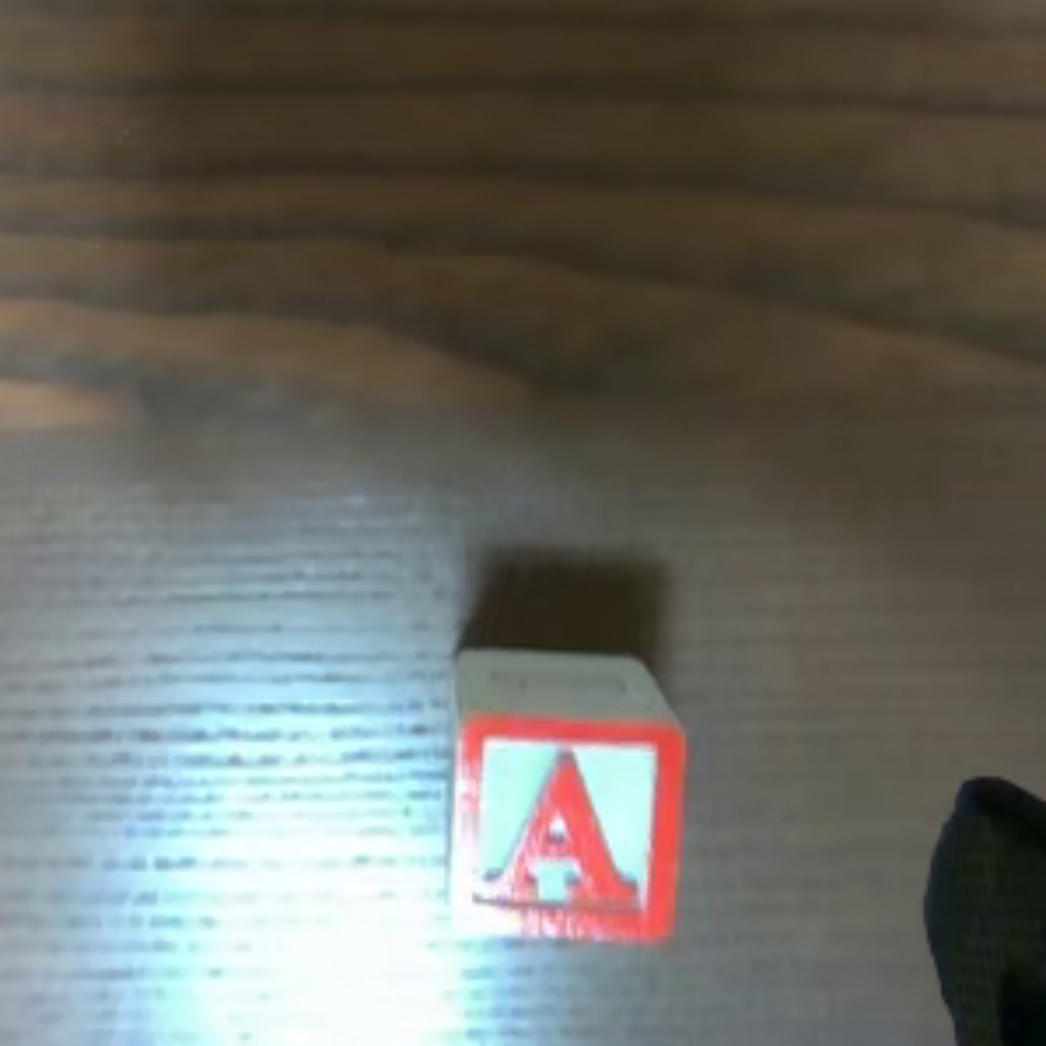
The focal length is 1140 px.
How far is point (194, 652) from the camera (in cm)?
17.6
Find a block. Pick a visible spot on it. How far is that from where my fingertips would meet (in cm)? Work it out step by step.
Where the fingertips would meet: pixel (392, 838), depth ≈ 9.5 cm
Block: pixel (571, 732), depth ≈ 14.5 cm
Forward = object depth - fingertip depth = 14.5 - 9.5 = 5.0 cm
Right of the fingertips ≈ 2.2 cm
Down from the fingertips ≈ 0.4 cm
Distance = √(forward² + right² + down²) = √(5.0² + 2.2² + 0.4²) = 5.5 cm
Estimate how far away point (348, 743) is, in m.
0.177
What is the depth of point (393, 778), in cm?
17.7
